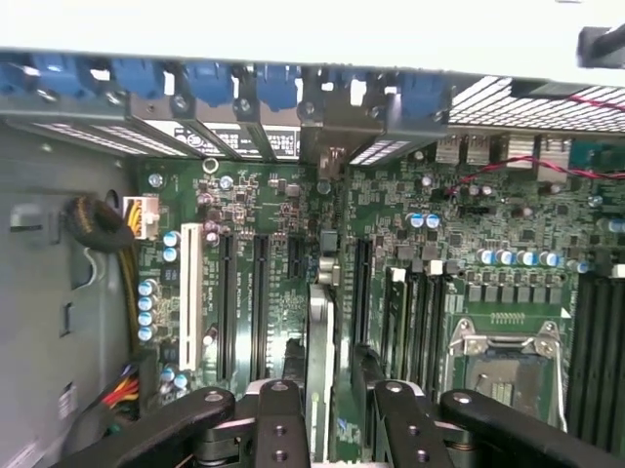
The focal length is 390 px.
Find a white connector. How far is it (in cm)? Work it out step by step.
Location: (191, 243)
Edges: (190, 369), (192, 223)
Apparent span = sqrt((192 - 190)^2 + (369 - 223)^2) = 146 px
Physical span: about 8.6 cm
Distance from the camera = focal length * physical span / apparent span = 390 * 8.6 / 146 = 23.0 cm
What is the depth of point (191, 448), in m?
0.090
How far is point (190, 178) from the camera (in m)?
0.229
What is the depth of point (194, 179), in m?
0.229
